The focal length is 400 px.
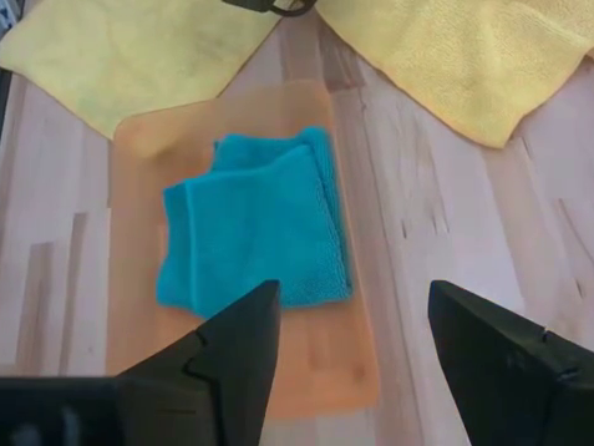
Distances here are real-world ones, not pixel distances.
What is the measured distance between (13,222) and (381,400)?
394 mm

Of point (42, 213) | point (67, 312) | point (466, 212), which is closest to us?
point (466, 212)

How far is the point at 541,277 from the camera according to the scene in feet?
1.026

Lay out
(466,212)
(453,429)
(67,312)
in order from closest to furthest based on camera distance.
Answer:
(453,429) < (466,212) < (67,312)

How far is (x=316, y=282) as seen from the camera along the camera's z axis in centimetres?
31.9

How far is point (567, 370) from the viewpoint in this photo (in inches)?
2.27

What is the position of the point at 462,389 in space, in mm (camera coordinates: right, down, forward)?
(36, 36, 86)

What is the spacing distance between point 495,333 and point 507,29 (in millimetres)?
416

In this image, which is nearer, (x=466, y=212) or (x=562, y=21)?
(x=466, y=212)

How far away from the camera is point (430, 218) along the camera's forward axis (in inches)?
13.57

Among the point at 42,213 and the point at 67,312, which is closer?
the point at 67,312

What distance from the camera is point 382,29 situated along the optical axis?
0.414 meters

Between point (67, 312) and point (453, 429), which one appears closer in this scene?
point (453, 429)

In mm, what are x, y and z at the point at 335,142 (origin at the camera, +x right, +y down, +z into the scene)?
(37, -77, 386)

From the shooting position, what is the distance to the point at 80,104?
45.5cm

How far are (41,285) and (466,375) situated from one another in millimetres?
413

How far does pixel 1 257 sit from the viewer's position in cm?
40.7

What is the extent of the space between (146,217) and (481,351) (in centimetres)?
36.5

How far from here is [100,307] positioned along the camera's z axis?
0.372 meters

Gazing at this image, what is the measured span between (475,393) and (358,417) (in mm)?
251

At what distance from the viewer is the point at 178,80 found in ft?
1.444

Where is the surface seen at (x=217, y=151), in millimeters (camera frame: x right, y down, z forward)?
(-73, -66, 378)

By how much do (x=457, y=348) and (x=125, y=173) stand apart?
39.6cm
